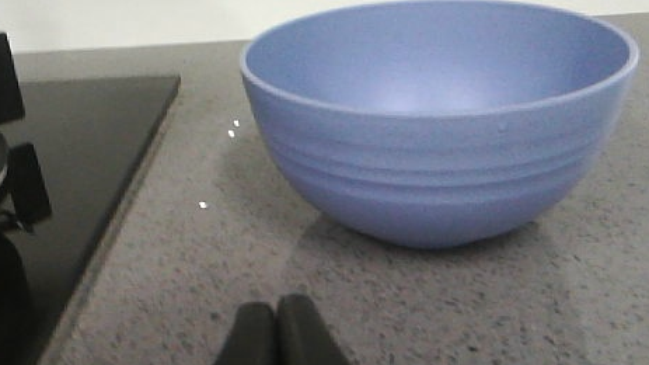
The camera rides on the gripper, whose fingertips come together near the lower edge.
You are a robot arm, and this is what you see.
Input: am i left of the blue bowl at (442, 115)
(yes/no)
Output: yes
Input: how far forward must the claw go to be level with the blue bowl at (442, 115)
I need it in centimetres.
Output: ~9.8 centimetres
